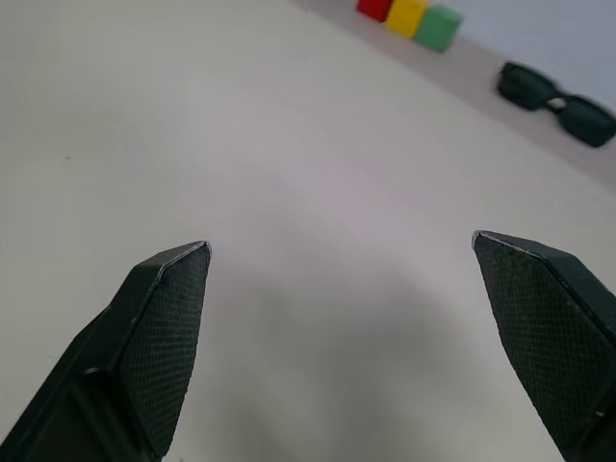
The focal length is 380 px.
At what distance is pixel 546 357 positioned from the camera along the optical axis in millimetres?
71

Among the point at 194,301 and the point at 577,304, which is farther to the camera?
the point at 194,301

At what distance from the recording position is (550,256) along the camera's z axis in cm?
7.4

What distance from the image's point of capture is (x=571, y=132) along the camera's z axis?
1.378 ft

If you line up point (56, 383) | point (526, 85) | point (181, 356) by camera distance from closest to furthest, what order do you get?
1. point (56, 383)
2. point (181, 356)
3. point (526, 85)

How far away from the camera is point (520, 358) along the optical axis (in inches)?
3.13

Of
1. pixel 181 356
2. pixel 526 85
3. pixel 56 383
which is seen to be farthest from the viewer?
pixel 526 85

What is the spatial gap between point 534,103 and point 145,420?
1.633 feet

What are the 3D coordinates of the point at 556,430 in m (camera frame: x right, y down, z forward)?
(0.045, 0.036, 0.068)

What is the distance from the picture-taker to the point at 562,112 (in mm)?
419

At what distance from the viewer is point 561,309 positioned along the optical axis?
0.067 m

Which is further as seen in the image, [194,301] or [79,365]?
[194,301]

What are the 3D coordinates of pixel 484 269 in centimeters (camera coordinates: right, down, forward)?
(4.6, 1.0, 9.7)

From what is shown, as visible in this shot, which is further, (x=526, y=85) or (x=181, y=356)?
(x=526, y=85)

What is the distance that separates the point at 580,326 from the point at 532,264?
0.016 metres

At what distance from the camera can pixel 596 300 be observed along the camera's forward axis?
2.47 inches

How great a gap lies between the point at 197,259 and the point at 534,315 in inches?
2.94

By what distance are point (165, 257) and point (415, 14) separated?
508 millimetres

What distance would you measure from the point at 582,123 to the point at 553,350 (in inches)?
17.53

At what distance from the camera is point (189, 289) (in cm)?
8.5

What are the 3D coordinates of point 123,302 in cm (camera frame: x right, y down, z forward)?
(-3.1, 1.3, 6.5)

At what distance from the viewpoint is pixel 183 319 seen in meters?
0.080

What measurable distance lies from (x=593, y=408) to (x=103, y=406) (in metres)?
0.076
